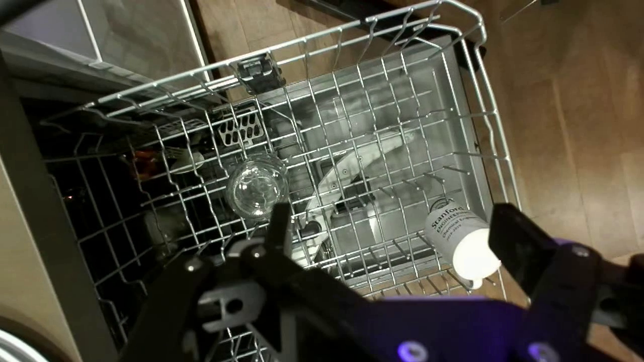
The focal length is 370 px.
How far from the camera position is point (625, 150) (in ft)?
4.090

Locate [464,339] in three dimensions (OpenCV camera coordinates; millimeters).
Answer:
(31, 36, 83)

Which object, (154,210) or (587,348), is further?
(154,210)

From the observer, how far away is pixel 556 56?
120.3cm

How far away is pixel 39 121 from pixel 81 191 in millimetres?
124

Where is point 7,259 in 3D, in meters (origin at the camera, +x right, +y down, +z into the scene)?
(-0.237, 0.058, 0.276)

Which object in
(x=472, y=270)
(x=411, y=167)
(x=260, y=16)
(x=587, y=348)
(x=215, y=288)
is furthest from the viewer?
(x=260, y=16)

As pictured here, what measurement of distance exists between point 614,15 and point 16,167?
5.134ft

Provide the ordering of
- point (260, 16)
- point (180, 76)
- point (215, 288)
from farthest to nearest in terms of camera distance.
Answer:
point (260, 16), point (180, 76), point (215, 288)

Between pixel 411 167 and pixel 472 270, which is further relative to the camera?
pixel 411 167

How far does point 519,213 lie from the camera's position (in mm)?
144

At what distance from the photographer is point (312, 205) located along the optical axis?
0.633 metres

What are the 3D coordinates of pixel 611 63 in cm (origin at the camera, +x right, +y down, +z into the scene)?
(93.6, -38.8, 120.5)

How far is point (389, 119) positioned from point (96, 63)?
1.434 feet

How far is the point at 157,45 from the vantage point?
26.44 inches

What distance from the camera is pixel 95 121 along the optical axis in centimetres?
45.0

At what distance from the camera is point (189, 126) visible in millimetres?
635

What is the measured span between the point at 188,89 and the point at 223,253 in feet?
0.929

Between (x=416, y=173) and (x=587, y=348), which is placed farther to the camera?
(x=416, y=173)

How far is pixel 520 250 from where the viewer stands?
137 millimetres

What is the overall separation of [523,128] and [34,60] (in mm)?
1289

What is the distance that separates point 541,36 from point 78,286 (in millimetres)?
1389

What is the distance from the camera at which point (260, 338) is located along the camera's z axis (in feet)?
0.363
